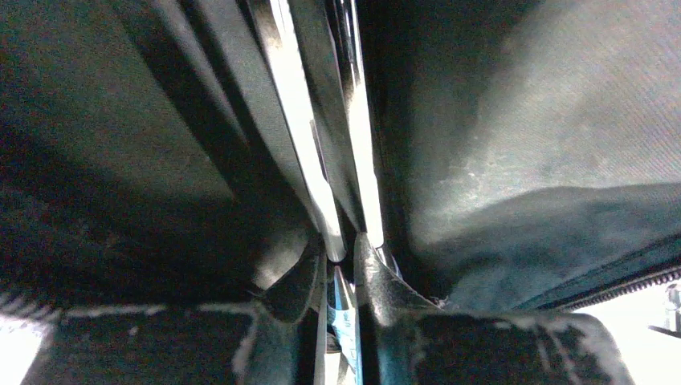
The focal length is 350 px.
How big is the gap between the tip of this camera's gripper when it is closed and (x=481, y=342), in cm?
11.9

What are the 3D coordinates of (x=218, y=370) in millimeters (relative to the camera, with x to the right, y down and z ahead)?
(-11, 15, 30)

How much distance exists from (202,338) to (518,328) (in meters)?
0.029

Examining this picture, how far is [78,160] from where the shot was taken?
0.312ft

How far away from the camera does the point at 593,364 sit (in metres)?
0.031

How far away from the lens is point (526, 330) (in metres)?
0.032

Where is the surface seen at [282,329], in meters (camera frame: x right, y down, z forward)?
(-0.006, 0.013, 0.033)

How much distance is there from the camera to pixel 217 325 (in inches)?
1.28

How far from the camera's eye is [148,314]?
0.110ft

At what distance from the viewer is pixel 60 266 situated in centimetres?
9.7

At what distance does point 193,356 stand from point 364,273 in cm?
6.7

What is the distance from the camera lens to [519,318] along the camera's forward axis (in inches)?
1.29

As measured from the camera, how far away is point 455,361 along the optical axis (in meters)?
0.030

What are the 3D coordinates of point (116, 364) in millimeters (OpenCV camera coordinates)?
(-20, 15, 30)

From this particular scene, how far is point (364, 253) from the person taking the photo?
0.113m

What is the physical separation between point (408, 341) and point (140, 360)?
0.079 ft

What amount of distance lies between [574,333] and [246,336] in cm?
3.1

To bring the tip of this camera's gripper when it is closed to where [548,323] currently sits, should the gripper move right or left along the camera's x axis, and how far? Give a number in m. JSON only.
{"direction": "right", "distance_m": 0.021}

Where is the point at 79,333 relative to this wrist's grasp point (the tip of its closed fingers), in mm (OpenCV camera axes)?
(-24, -5, -116)
